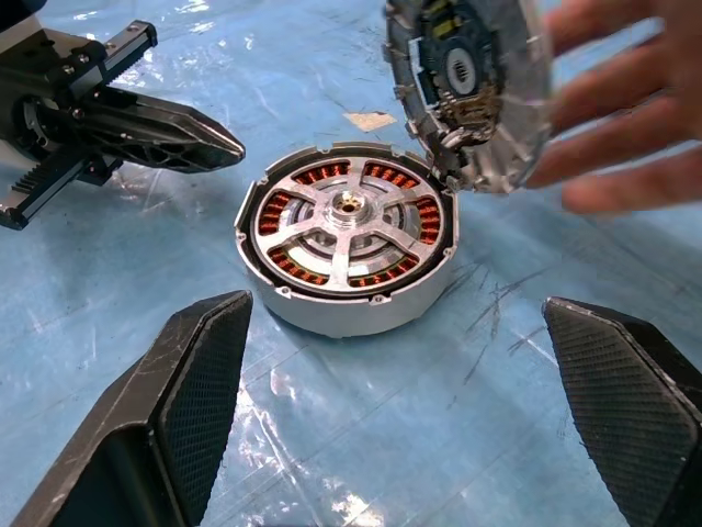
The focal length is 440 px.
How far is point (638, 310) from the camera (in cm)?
18.1
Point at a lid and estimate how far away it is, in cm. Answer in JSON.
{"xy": [468, 60], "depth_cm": 14.5}
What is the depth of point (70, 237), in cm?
22.9
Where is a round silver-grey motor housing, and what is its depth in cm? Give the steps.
Pixel: (347, 227)
Opposite edges: (238, 246), (457, 233)
Size in the image = √((457 − 238)² + (246 − 233)²) = 219 px
Real size ≈ 8.8 cm
Distance from the camera = focal length × real size ÷ size in the image = 440 × 8.8 ÷ 219 = 17.7 cm
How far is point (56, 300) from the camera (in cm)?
20.4
